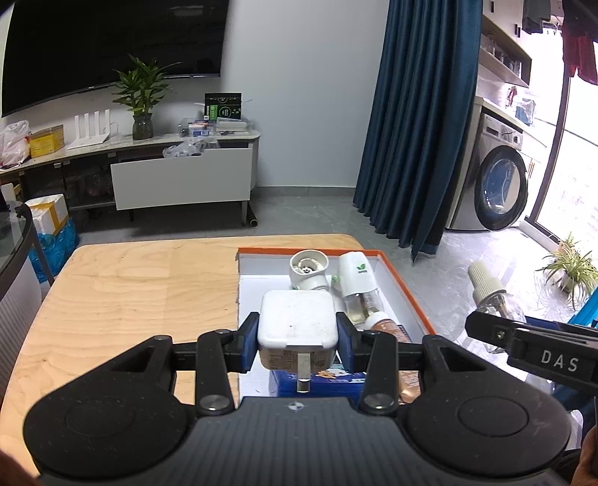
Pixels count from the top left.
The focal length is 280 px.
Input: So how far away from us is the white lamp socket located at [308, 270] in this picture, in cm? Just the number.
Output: 37.7
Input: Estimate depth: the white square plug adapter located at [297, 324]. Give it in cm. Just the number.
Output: 12.9
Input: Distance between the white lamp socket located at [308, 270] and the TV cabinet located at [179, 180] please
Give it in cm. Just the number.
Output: 87.9
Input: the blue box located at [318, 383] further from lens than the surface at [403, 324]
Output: No
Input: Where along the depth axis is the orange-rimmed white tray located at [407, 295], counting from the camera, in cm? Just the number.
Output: 35.9
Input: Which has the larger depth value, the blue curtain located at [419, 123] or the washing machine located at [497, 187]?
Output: washing machine
